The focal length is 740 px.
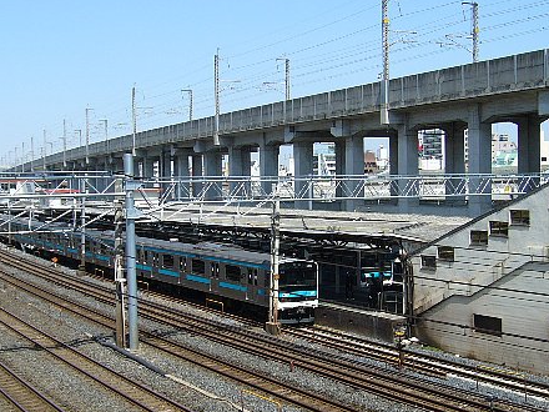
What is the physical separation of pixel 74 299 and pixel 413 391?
705 inches

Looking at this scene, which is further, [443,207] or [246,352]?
[443,207]

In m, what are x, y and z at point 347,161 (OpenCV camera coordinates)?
(3.31, -2.01, 33.60)

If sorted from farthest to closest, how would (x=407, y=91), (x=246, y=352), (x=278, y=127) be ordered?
(x=278, y=127)
(x=407, y=91)
(x=246, y=352)

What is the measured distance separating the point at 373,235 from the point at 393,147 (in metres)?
19.5

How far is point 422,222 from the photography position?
82.0 feet

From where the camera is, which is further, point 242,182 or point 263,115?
point 263,115

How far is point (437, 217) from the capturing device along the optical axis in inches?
1066

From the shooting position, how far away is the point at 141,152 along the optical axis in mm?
63252

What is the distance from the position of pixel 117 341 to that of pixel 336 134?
16.1 m

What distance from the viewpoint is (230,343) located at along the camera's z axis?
20.4 metres

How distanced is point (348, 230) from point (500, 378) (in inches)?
310

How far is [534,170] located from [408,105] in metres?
5.85

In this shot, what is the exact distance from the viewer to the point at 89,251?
122 feet

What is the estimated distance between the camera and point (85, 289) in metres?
32.3

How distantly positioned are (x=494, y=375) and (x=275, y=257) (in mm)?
7350

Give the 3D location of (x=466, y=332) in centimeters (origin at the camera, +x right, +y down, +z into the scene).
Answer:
(525, 347, 2014)

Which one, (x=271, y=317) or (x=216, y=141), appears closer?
(x=271, y=317)

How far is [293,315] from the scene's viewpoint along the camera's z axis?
75.8 feet

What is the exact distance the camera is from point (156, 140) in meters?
55.3

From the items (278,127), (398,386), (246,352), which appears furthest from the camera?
(278,127)

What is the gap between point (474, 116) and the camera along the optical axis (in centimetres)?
2628

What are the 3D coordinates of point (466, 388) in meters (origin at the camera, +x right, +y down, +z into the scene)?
(4.25, 4.06, 16.29)
